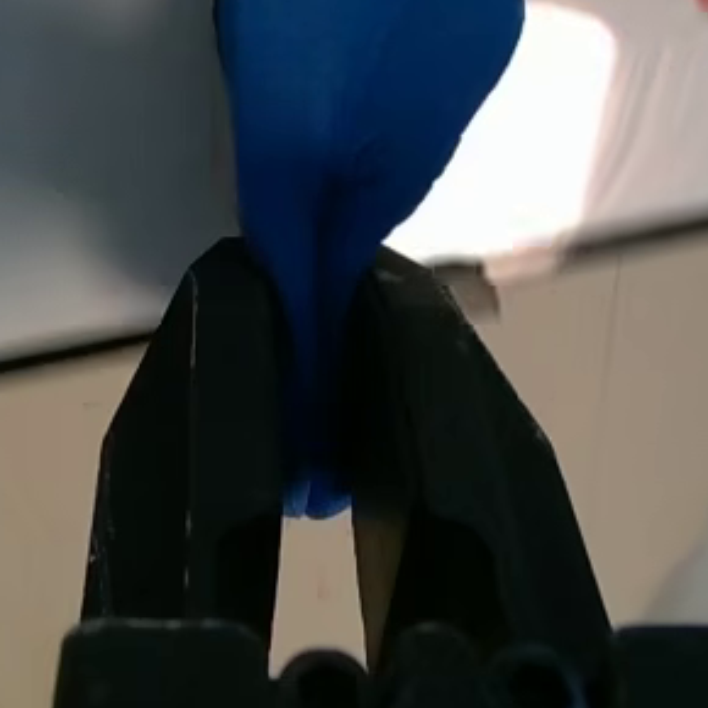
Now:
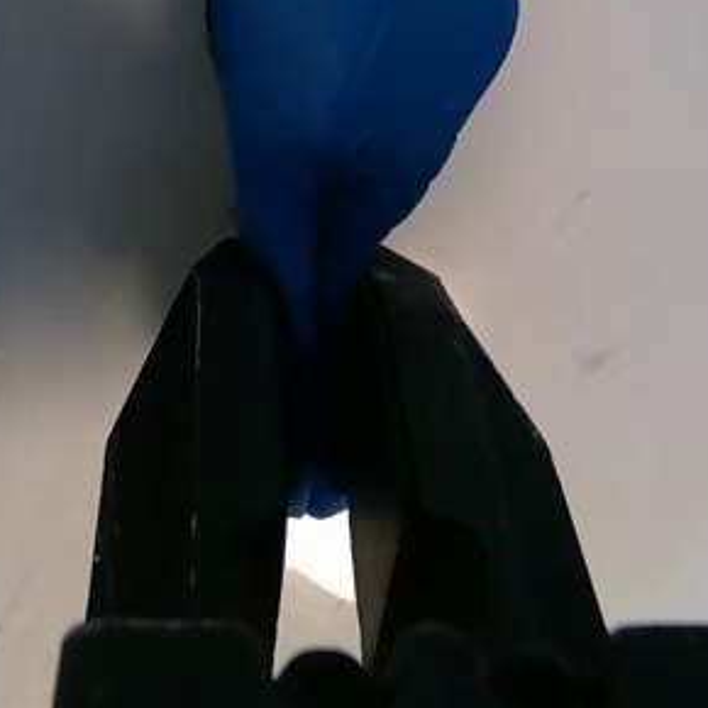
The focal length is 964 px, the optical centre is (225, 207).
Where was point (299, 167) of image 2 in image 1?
moved
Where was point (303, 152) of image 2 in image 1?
moved
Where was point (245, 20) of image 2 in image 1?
moved
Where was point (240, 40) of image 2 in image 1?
moved
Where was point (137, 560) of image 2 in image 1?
on the gripper
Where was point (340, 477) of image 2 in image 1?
on the gripper
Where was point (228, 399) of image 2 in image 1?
on the gripper
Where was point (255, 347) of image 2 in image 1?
on the gripper
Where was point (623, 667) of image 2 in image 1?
on the gripper
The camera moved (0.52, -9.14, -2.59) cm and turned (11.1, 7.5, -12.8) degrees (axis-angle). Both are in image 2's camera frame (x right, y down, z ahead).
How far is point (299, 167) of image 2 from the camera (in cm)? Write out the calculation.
In image 1: it moved, so can't triangulate
Estimated depth: about 10.7 cm
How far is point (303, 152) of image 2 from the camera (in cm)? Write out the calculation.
In image 1: it moved, so can't triangulate
Estimated depth: about 10.7 cm
